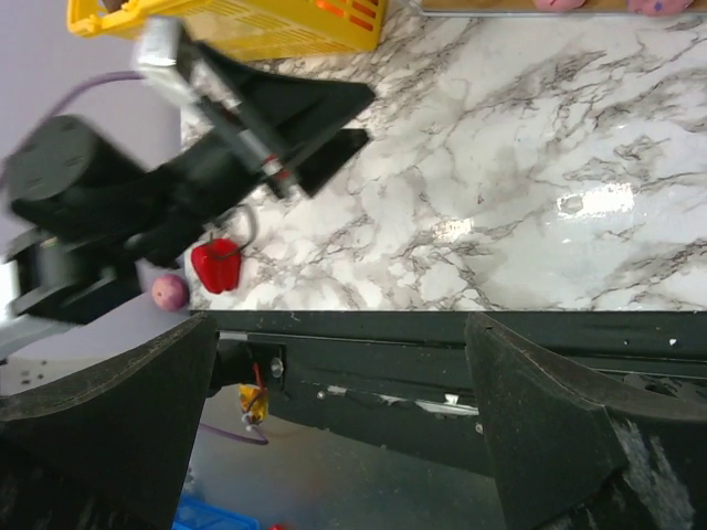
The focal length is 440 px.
For this image, determine the depth of pixel (358,404). Measure in centimetres.
Answer: 54.1
Give me the range from the camera to pixel (60,94). Measure in centimetres.
Answer: 80.0
Between pixel (609,235) and pixel (42,22), which is nearer the lens?
Answer: pixel (609,235)
Pixel (62,448) nearer to the lens than pixel (307,377)? (Y/N)
Answer: Y
From the viewpoint of this shot, is pixel (256,55) under 40 centimetres away? (Y/N)
Answer: N
Q: distance between pixel (42,22) and pixel (307,377) in centimetres?
Answer: 80.8
